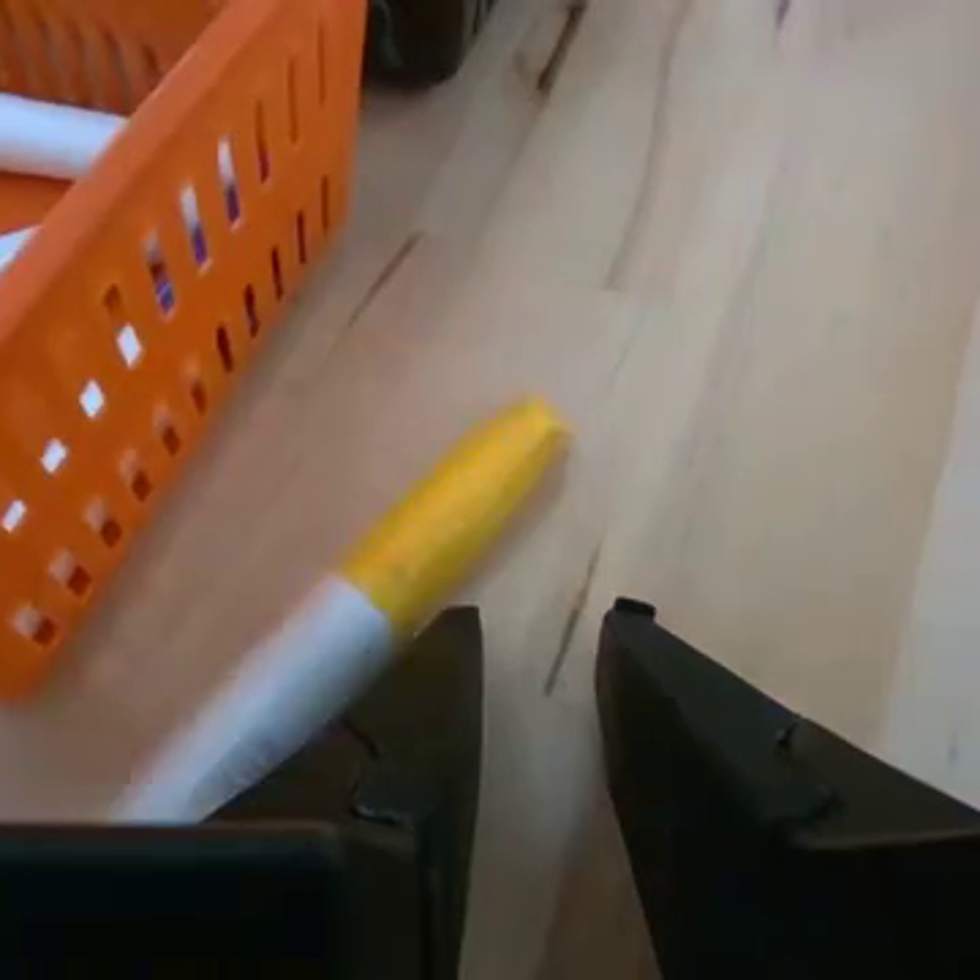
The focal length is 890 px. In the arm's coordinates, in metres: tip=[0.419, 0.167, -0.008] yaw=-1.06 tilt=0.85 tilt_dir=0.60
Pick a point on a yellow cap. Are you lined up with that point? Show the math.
Yellow cap: at (423, 545)
Going straight down, the gripper lands at: (544, 656)
Gap right in the picture ~ -0.014 m
Gap up in the picture ~ 0.012 m
Picture right, in the arm's axes = (cos(yaw), sin(yaw)) = (cos(-1.06), sin(-1.06)) = (0.489, -0.872)
Picture up, in the arm's axes = (-sin(yaw), cos(yaw)) = (0.872, 0.489)
Move = gap right * picture right + gap up * picture up = -0.014 * (0.489, -0.872) + 0.012 * (0.872, 0.489) = (0.004, 0.018) m
Target = tip + move = (0.419, 0.167) + (0.004, 0.018) = (0.423, 0.185) m
Length of the move = sqrt(0.004**2 + 0.018**2) = 0.018 m
Lined up (within 0.02 m)? 0.018 < 0.02, so yes
